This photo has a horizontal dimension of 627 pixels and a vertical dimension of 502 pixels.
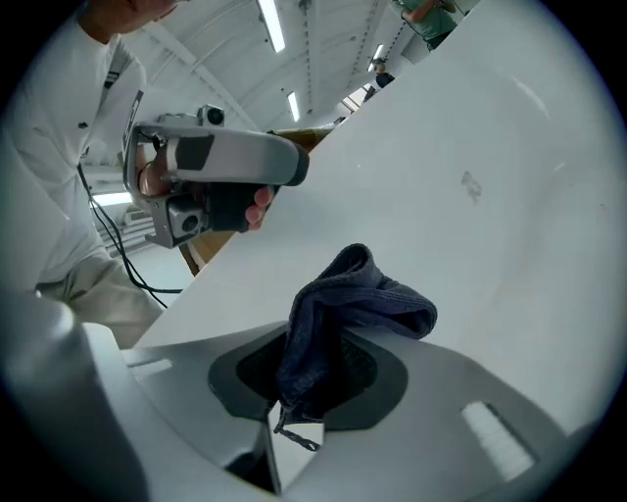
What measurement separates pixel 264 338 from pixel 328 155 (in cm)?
23.6

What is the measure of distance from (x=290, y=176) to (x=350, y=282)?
0.266ft

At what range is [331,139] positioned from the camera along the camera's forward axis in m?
0.196

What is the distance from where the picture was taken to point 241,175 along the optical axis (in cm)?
8.0

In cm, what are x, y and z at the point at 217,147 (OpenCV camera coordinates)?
(-5.5, -5.9, 6.6)

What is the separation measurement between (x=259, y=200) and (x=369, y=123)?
0.746ft

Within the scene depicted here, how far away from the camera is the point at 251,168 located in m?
0.081

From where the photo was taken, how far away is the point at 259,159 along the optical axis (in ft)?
0.260

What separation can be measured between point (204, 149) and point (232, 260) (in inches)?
6.79

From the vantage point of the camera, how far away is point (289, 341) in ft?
0.265

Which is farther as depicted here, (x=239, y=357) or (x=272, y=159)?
(x=272, y=159)

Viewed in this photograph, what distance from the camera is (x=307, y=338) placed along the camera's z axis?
3.30 inches

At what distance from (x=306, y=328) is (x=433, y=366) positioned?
0.069m

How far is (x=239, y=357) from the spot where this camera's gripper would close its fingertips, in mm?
58

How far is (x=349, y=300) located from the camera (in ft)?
0.302

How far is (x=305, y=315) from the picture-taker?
89mm

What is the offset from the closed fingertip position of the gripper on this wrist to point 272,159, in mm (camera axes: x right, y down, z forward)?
(-18, -110, -24)

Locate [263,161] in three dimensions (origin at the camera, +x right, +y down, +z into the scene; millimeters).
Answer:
(-31, -55, 81)

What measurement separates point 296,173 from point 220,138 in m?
0.052

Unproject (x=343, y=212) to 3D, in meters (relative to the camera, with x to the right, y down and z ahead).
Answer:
(0.044, -0.056, 0.214)

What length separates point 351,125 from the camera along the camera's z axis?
19.2cm
